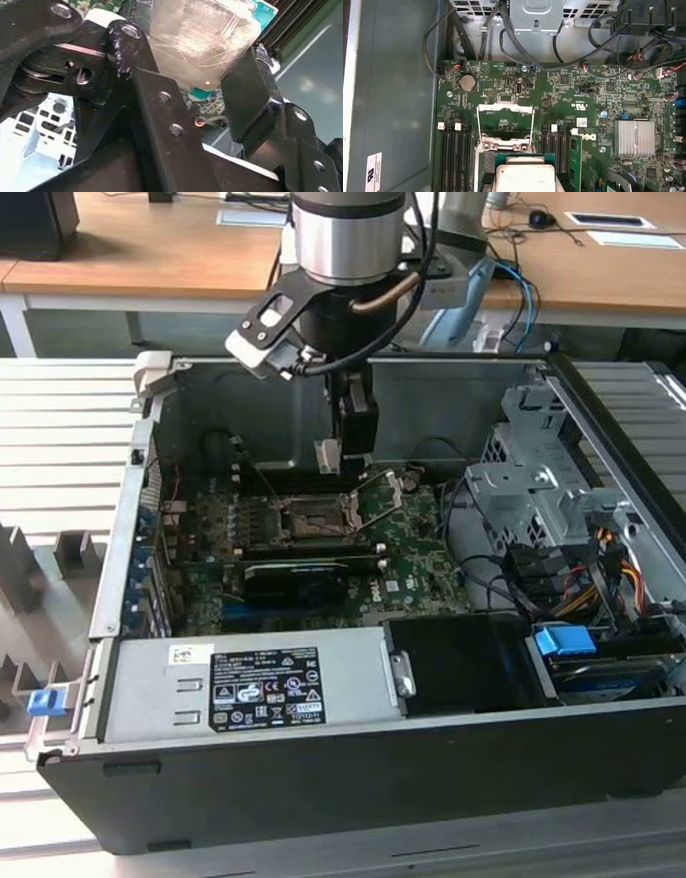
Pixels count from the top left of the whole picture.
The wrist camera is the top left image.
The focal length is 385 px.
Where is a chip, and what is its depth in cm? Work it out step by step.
Position in the image: (205, 27)
Opposite edges: (152, 4), (240, 55)
Size in pixels = √((240 − 152)² + (55 − 4)²) = 102 px
Real size ≈ 3.9 cm
Depth = focal length × real size ÷ size in pixels = 385 × 3.9 ÷ 102 = 14.7 cm
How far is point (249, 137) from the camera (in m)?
0.125
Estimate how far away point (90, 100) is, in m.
0.109
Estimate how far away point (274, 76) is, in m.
0.294
